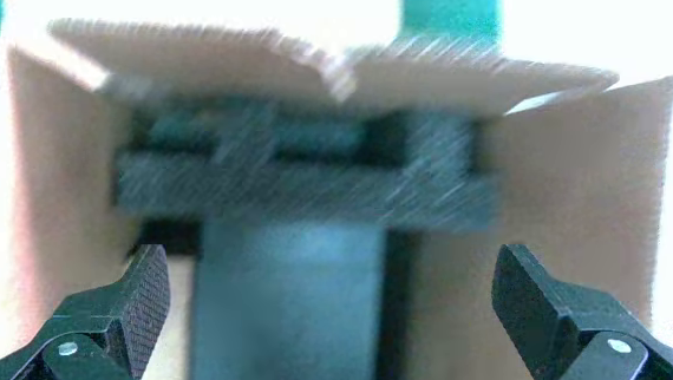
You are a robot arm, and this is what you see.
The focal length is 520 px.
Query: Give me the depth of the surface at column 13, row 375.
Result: 0.093 meters.
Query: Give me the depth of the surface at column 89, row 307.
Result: 0.117 meters.
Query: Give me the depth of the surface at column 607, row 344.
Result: 0.110 meters.
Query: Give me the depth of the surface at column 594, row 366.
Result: 0.102 meters.
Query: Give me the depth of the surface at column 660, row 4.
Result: 0.521 meters.
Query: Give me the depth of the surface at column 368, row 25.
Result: 0.459 meters.
